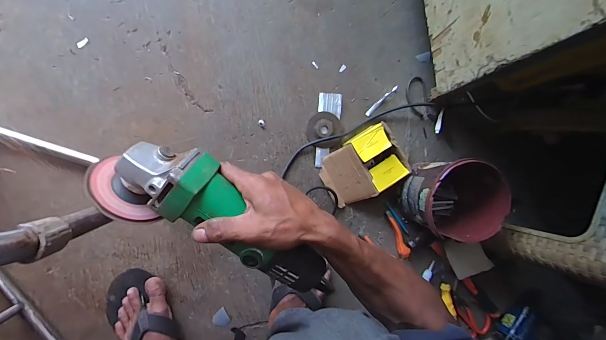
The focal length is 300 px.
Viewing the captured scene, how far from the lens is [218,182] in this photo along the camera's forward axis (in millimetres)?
315

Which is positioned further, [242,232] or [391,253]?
[391,253]

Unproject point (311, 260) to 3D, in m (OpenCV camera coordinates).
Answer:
(0.010, 0.108, 0.351)

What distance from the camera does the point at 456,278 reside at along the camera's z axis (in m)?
0.66

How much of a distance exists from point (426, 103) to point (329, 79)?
219 mm

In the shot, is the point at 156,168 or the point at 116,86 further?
the point at 116,86

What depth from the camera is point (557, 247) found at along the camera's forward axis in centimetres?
49.6

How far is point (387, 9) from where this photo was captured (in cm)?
62.7

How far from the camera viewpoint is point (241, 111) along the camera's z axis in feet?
1.94

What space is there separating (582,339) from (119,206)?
41.16 inches

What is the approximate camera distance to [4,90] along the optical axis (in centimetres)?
53.9

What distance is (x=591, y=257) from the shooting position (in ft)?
1.47

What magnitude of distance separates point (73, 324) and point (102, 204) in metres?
0.43

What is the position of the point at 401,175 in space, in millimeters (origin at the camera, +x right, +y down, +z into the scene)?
(200, 12, 601)

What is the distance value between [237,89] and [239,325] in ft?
1.56

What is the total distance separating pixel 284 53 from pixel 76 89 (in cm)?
40.0

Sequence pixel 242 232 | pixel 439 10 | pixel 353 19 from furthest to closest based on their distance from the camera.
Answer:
pixel 353 19, pixel 439 10, pixel 242 232

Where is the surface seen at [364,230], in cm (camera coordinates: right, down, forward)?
(13.3, 13.1, 63.5)

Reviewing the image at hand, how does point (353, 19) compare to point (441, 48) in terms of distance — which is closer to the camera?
point (441, 48)

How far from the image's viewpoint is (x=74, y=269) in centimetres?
55.8

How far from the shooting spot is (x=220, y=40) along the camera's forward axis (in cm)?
58.4

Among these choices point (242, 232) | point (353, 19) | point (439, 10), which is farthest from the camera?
point (353, 19)

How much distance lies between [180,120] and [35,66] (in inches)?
10.74
